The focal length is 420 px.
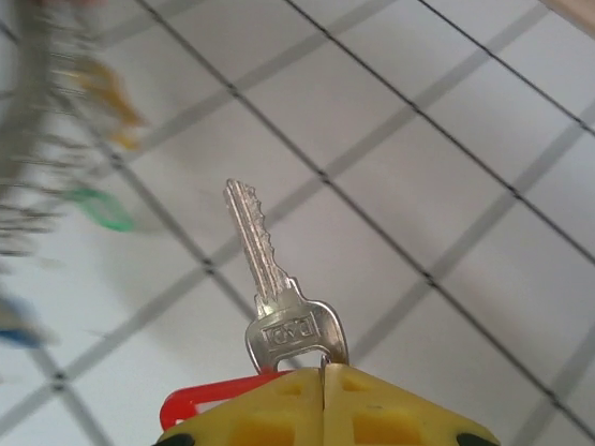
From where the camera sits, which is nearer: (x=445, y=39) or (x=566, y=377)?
(x=566, y=377)

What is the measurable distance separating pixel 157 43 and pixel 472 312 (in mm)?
307

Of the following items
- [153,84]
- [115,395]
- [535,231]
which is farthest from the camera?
[153,84]

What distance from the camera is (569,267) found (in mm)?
281

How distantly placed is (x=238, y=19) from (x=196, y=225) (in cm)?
19.1

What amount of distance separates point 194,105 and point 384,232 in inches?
6.54

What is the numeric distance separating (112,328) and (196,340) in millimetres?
49

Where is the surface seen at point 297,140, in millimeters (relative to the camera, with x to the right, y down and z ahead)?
(0, -59, 309)

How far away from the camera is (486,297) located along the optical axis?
268 millimetres

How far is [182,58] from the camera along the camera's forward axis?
13.20 inches

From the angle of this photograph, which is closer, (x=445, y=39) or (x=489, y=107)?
(x=489, y=107)

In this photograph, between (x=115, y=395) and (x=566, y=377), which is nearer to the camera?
(x=115, y=395)

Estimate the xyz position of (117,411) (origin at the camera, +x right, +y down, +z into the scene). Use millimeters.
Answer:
(-96, 100, 225)

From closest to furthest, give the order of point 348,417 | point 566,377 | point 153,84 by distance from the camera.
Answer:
1. point 348,417
2. point 566,377
3. point 153,84

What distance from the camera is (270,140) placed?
1.009 feet

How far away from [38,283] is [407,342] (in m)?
0.22

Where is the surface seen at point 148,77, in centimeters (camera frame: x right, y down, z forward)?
(-11.2, -10.9, 32.4)

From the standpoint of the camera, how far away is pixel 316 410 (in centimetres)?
7.0

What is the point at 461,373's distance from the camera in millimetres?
246

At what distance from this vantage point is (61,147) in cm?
29.2

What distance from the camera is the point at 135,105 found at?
1.025 feet

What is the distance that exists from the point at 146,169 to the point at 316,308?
0.736 feet

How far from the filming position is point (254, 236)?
11.0 centimetres
